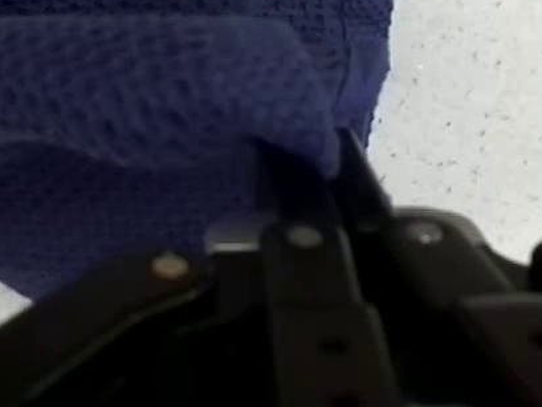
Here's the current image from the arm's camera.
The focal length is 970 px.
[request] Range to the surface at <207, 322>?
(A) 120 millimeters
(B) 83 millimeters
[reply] A
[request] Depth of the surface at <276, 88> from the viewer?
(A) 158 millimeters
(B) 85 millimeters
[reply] A
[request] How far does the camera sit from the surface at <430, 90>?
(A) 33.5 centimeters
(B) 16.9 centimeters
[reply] A
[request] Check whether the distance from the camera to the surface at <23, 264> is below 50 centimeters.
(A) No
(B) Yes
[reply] B
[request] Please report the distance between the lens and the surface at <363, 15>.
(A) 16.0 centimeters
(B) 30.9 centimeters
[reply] B
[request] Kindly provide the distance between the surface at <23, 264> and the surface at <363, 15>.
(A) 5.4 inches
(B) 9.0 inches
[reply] A
